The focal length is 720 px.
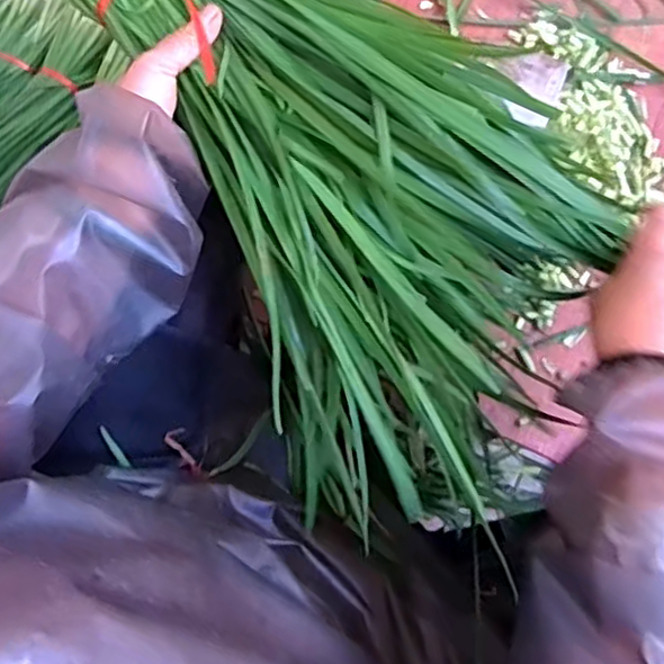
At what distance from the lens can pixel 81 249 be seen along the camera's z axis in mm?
410

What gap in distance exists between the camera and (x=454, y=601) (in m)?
0.54

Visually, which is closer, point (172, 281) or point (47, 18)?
point (172, 281)

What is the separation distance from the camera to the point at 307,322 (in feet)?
1.49

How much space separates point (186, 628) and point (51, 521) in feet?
0.28

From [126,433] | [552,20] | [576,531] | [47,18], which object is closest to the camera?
[576,531]

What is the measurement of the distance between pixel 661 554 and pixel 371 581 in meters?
0.21

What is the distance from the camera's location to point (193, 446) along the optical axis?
543 mm

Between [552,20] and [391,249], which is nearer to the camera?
[391,249]

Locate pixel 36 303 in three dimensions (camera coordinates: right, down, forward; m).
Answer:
(-0.171, -0.017, 0.399)

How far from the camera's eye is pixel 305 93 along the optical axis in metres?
0.44

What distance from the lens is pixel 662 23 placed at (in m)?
0.74

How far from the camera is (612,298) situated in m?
0.44

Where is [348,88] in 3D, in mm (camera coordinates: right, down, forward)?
(9, -150, 435)

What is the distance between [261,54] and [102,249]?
0.16m

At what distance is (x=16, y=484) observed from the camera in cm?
34.7

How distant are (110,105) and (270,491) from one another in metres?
0.36

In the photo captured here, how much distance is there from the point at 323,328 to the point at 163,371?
15.0cm

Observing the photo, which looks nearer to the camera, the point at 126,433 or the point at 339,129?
the point at 339,129

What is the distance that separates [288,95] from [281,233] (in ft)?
0.30

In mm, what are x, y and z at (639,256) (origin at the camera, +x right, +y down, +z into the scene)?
(177, -46, 439)

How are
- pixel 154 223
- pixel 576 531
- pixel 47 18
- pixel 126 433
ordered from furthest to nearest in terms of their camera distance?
1. pixel 47 18
2. pixel 126 433
3. pixel 154 223
4. pixel 576 531

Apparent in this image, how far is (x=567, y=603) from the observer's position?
1.237ft
